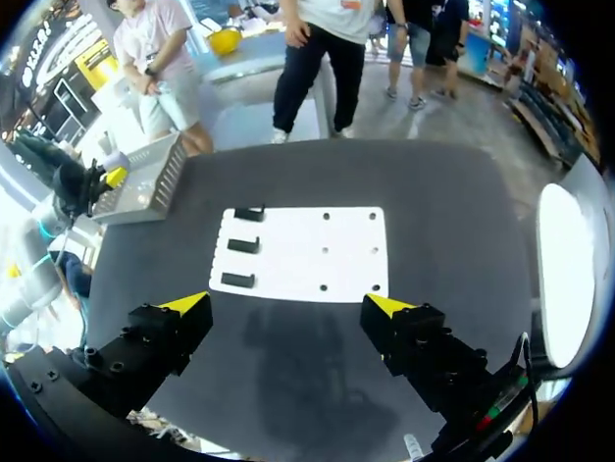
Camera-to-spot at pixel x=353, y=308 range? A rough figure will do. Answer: 0.29 m.
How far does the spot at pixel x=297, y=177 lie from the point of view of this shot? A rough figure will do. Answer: 0.40 m.
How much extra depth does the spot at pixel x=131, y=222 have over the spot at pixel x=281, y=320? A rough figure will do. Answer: 0.11 m.
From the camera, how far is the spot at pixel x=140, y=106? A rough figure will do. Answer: 0.73 m.
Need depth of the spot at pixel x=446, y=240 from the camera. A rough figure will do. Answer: 0.31 m.
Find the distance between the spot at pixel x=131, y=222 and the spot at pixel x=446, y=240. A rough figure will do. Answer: 0.72 m.
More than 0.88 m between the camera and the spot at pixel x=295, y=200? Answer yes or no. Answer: No.
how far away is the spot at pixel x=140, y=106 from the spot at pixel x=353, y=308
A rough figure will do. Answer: 1.37 m.
